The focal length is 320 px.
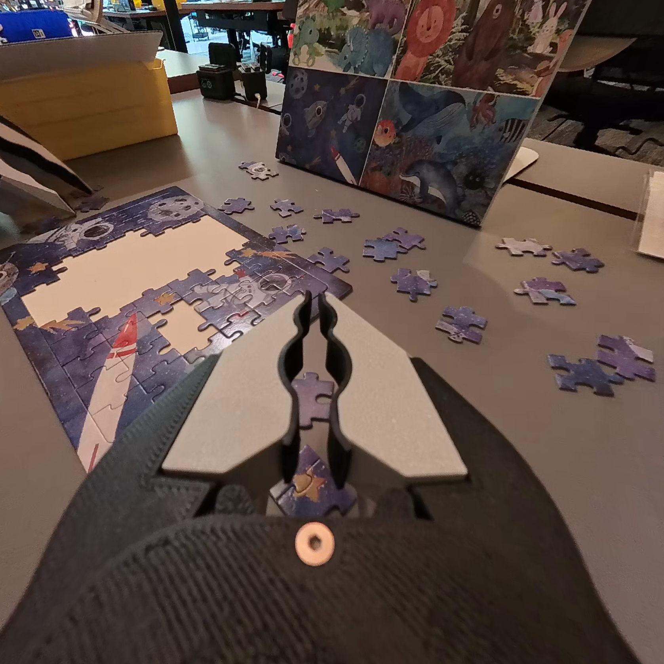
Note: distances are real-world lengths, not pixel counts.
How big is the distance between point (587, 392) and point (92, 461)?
0.30m

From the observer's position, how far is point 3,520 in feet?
0.51

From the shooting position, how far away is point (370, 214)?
35.5 centimetres

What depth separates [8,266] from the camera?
28.9cm

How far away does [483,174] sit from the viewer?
0.32 meters

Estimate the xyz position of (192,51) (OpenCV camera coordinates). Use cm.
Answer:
(-215.8, -431.9, 468.0)

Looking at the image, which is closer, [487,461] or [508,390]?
[487,461]

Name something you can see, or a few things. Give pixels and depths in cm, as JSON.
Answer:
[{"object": "puzzle box", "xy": [410, 79], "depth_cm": 32.8}, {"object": "gold star", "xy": [309, 482], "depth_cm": 16.9}, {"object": "yellow box", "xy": [72, 116], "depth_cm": 43.2}]

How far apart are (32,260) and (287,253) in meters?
0.25

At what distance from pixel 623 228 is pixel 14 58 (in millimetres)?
700

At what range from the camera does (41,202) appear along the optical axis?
324mm

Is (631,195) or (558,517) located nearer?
(558,517)

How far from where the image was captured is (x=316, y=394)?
204 millimetres

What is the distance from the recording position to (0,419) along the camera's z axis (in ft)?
0.62

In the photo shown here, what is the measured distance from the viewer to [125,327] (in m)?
0.24

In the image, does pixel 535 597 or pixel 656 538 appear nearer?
pixel 535 597

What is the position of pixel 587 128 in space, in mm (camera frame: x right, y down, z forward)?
(1324, -1065, 1701)

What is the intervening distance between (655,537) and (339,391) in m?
0.18
